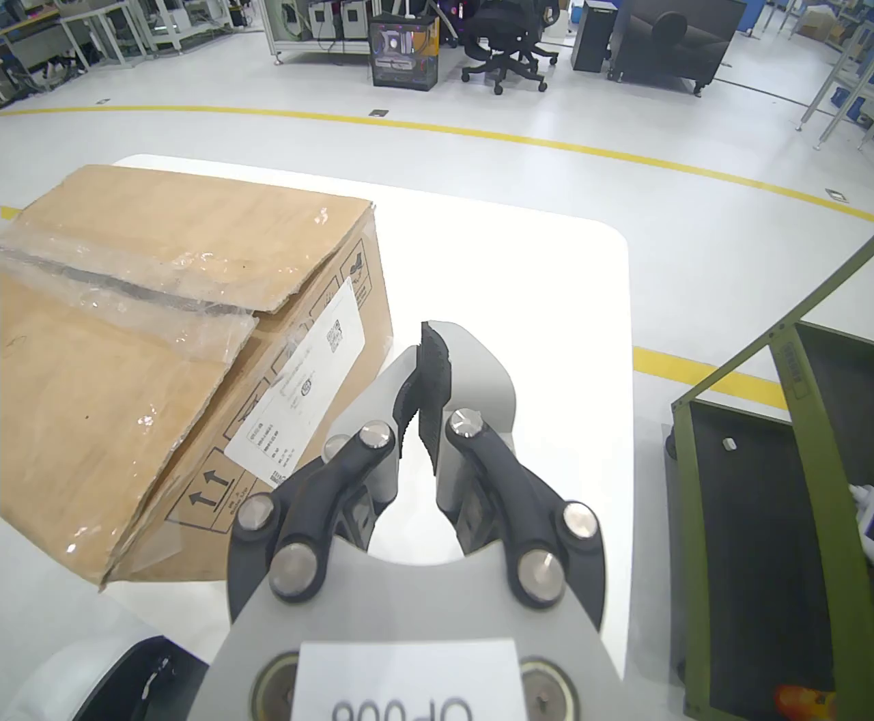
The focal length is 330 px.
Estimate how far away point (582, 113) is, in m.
2.147
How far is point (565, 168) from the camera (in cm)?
173.5
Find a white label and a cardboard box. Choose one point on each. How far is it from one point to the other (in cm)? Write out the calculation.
White label: at (271, 439), depth ≈ 19.1 cm
Cardboard box: at (156, 301), depth ≈ 17.4 cm
Difference across the image ≈ 9.7 cm
Depth difference = 19.1 - 17.4 = 1.7 cm
Total distance = √(difference across the image² + depth difference²) = √(9.7² + 1.7²) = 9.8 cm
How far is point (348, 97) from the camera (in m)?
2.353
